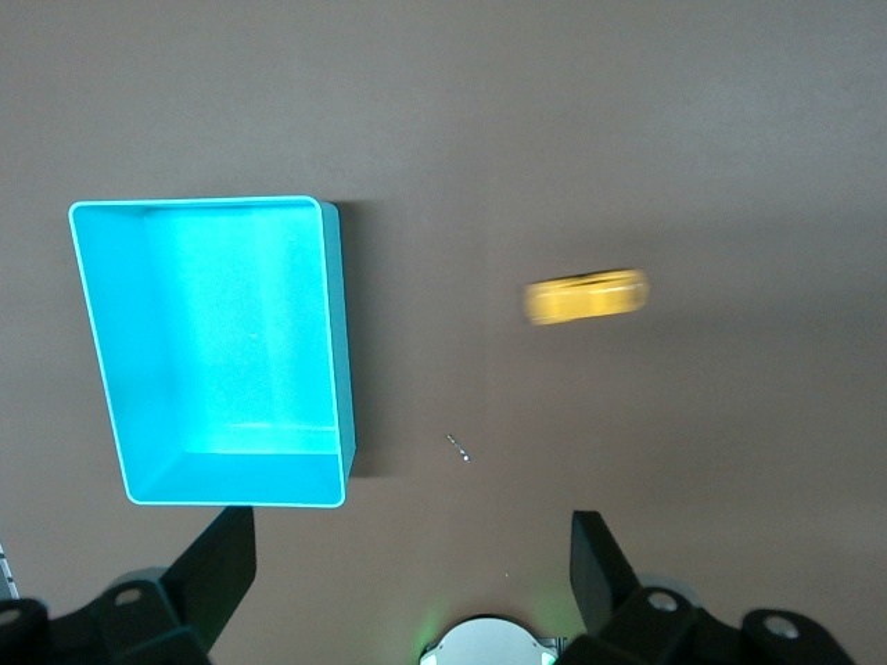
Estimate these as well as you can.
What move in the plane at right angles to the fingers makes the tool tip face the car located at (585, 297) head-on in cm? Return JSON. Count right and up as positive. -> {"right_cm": 15.1, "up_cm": 7.0}
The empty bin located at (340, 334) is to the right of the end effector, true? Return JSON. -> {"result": false}
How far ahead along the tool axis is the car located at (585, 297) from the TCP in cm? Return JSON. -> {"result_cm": 39.4}
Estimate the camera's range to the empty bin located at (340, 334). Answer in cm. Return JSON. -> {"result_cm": 53.8}
